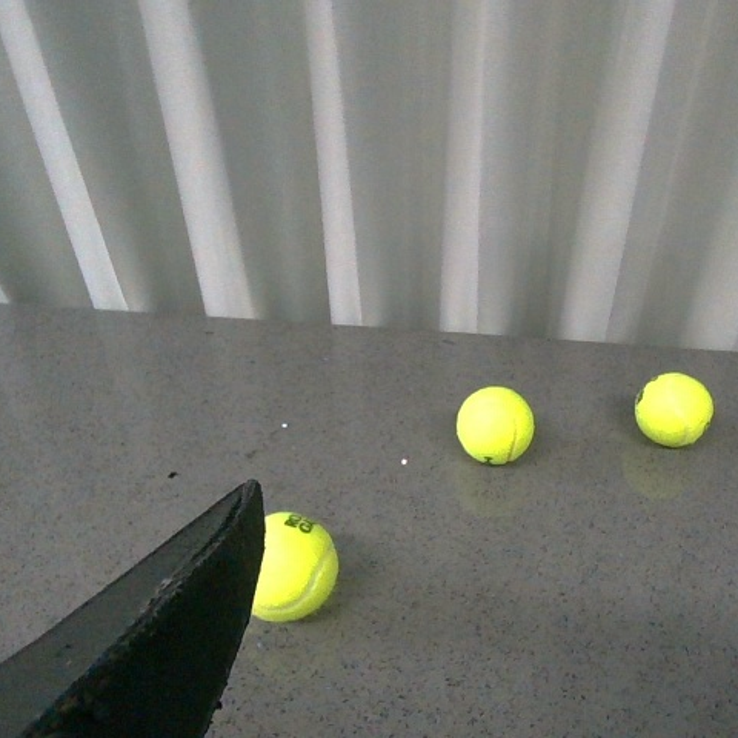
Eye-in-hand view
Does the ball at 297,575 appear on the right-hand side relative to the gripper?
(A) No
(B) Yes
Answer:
(A) No
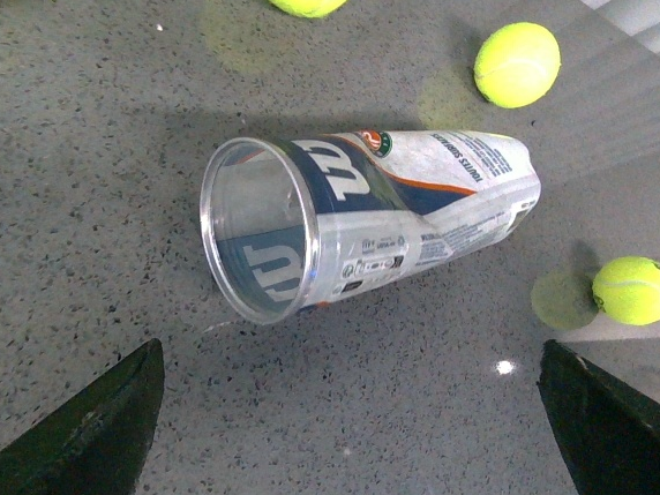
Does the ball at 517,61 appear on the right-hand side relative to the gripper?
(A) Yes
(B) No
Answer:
(A) Yes
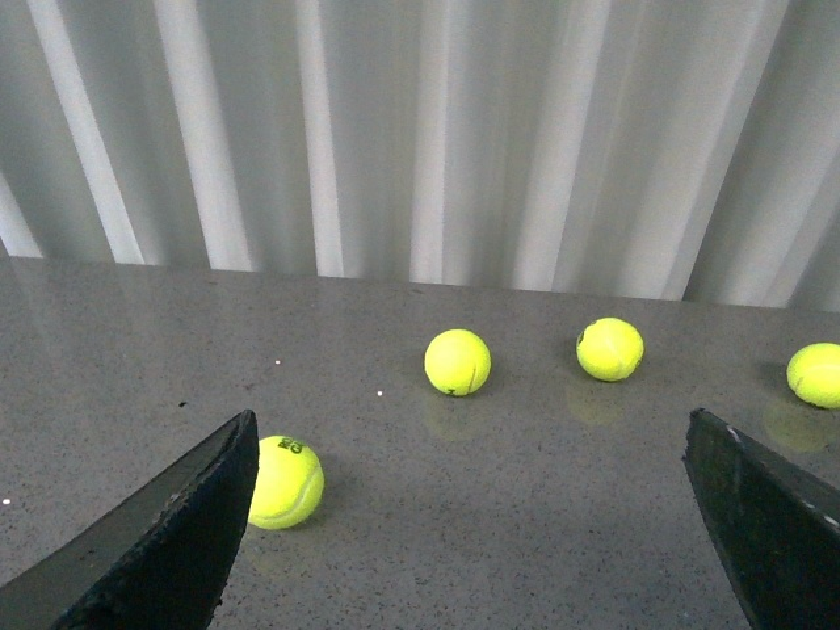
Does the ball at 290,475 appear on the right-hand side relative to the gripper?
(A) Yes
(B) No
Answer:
(B) No
